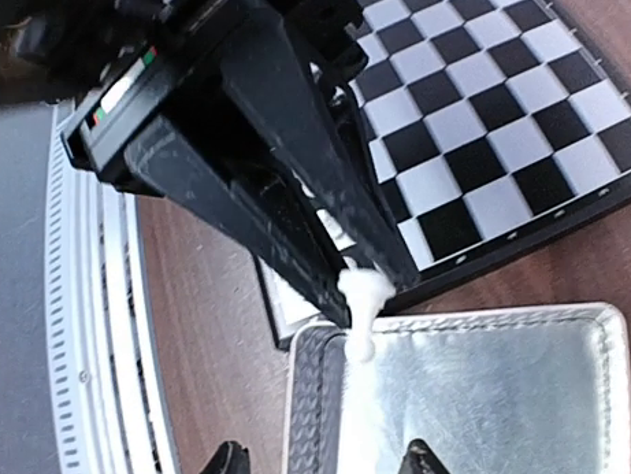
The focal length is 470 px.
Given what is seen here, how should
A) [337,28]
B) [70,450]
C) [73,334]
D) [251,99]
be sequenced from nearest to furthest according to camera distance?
[251,99] < [337,28] < [70,450] < [73,334]

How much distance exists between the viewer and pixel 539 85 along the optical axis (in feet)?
0.892

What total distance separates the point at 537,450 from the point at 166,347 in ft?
0.862

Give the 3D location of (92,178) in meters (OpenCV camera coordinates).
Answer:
(-0.225, -0.057, 0.430)

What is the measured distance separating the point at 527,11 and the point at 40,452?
55.0 centimetres

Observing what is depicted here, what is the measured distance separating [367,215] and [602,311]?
0.518 ft

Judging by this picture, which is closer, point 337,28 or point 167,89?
point 167,89

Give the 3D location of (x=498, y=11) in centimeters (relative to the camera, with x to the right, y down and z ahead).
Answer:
(13.9, -16.8, 30.3)

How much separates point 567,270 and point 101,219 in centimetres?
38.6

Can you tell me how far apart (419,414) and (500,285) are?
0.089m

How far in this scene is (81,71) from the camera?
0.267 feet

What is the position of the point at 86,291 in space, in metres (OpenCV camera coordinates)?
(-0.203, 0.050, 0.378)

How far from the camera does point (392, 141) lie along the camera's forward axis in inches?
11.80

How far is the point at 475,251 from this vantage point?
0.841 feet

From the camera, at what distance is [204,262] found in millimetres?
345

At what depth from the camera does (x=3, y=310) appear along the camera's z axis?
1.380 feet

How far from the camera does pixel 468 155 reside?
277mm

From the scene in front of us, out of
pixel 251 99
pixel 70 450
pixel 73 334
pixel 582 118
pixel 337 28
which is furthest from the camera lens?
pixel 73 334

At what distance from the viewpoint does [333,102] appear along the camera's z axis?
141mm

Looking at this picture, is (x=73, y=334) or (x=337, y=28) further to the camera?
(x=73, y=334)

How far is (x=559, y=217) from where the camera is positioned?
24.3 centimetres

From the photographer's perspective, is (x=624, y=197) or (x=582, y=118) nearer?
(x=624, y=197)

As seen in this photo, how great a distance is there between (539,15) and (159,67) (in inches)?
11.62
